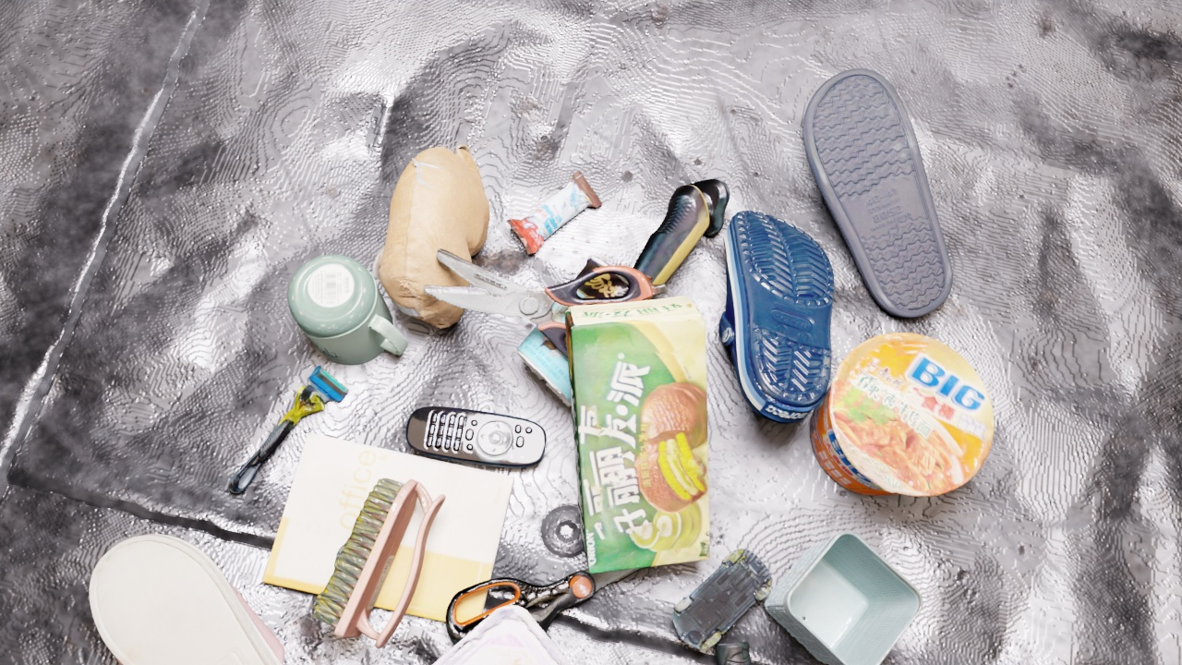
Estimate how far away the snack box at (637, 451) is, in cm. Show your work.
Opposite edges: (633, 302), (654, 567)
True size ≈ 23.7 cm
Apparent size = √((654 − 633)² + (567 − 302)²) = 266 px
Focal length ≈ 850 px
Depth = focal length × true size / apparent size = 850 × 23.7 / 266 = 75.7 cm
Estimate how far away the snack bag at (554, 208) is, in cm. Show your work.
Opposite edges: (518, 239), (590, 186)
True size ≈ 9.5 cm
Apparent size = √((590 − 518)² + (239 − 186)²) = 89 px
Depth = focal length × true size / apparent size = 850 × 9.5 / 89 = 90.7 cm
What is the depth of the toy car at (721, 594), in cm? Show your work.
Opposite edges: (680, 640), (761, 561)
True size ≈ 10.5 cm
Apparent size = √((761 − 680)² + (640 − 561)²) = 113 px
Depth = focal length × true size / apparent size = 850 × 10.5 / 113 = 79.0 cm
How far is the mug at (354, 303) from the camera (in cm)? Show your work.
Opposite edges: (312, 259), (366, 362)
True size ≈ 11.2 cm
Apparent size = √((366 − 312)² + (362 − 259)²) = 116 px
Depth = focal length × true size / apparent size = 850 × 11.2 / 116 = 82.1 cm
